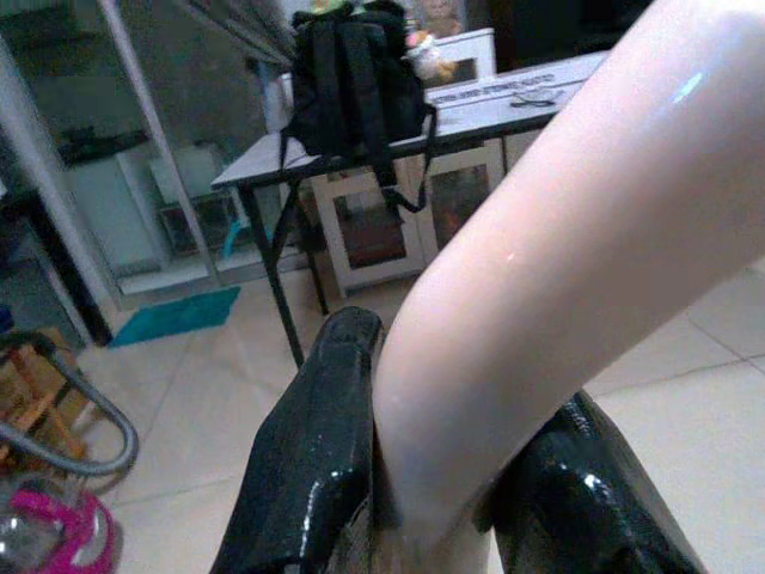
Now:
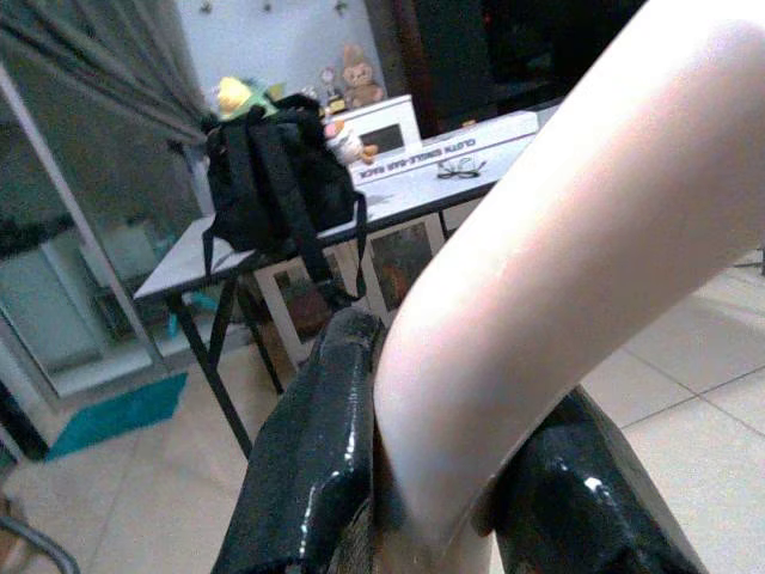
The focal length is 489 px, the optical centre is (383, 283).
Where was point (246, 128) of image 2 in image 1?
[335, 25]
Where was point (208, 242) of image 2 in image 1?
[284, 140]
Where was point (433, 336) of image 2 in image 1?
moved
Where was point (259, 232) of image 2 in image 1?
[333, 137]
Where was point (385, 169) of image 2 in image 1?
[457, 97]
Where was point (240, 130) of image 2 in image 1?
[329, 27]
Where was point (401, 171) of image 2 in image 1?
[472, 101]
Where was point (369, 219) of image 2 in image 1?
[439, 134]
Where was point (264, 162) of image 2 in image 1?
[348, 60]
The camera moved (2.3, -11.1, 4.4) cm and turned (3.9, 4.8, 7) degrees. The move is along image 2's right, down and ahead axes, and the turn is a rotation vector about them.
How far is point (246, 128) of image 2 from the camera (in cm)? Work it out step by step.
Same point in image 1: (335, 25)
Lens distortion: small
Corrected for the turn = (335, 25) rotated by (-3.9, -4.8, -7) degrees = (267, 73)
Disparity in y = 73 - 128 = -55 px
Pixels from centre = 73 - 283 = -210 px
Depth = (focal length · move down - pixels from centre · move ahead) / disparity = (489 · (-11.1) - (-210) · 4.4) / (-55) = (-5427.9 - (-924)) / (-55) = -4503.9 / (-55) = 81.9 cm
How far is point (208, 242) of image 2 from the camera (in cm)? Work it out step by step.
Same point in image 1: (284, 140)
Lens distortion: small
Corrected for the turn = (284, 140) rotated by (-3.9, -4.8, -7) degrees = (228, 188)
Disparity in y = 188 - 242 = -54 px
Pixels from centre = 188 - 283 = -95 px
Depth = (focal length · move down - pixels from centre · move ahead) / disparity = (489 · (-11.1) - (-95) · 4.4) / (-54) = (-5427.9 - (-418)) / (-54) = -5009.9 / (-54) = 92.8 cm
